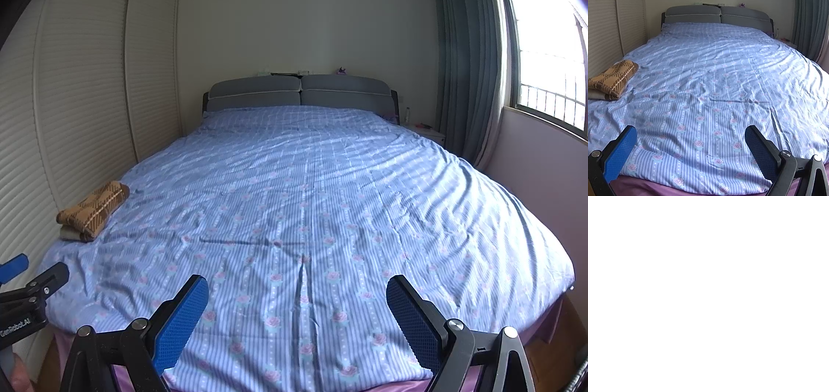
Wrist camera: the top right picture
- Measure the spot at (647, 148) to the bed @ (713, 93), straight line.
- 301 mm
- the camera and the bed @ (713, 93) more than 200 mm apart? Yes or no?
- yes
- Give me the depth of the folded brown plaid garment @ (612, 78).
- 413 mm
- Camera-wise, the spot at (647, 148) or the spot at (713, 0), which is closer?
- the spot at (647, 148)
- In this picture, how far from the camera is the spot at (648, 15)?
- 1884 mm
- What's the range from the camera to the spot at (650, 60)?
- 699 mm
